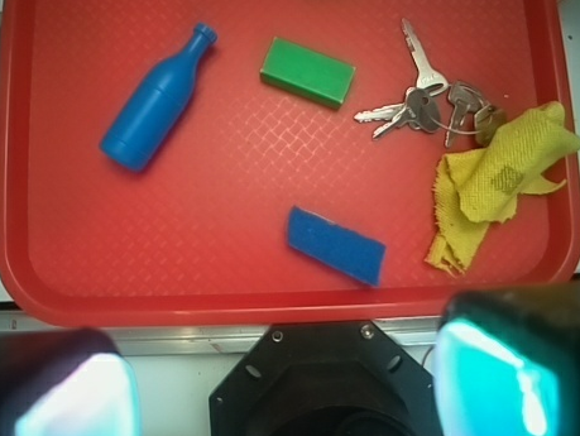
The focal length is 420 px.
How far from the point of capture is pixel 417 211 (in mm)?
297

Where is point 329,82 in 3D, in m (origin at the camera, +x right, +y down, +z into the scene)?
(0.027, -0.093, 0.284)

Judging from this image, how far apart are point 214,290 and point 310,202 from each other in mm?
90

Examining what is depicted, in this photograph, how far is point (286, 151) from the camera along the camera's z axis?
0.30 meters

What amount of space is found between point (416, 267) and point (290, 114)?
5.56 inches

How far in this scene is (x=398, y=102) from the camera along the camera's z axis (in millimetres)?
301

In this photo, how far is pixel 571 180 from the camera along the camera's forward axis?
0.937 feet

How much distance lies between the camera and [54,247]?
0.29 meters

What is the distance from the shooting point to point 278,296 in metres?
0.29

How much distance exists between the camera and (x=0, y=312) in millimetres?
290

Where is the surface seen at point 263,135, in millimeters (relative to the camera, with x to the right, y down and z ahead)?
(-19, -59, 297)

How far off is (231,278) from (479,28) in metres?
0.26

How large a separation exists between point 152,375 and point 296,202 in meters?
0.16

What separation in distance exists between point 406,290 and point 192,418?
0.17 metres

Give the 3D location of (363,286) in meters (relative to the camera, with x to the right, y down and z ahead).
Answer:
(0.051, 0.048, 0.294)

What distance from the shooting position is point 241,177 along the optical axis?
295 millimetres

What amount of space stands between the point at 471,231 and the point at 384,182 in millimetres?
68

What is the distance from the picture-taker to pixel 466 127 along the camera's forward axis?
30.0 centimetres
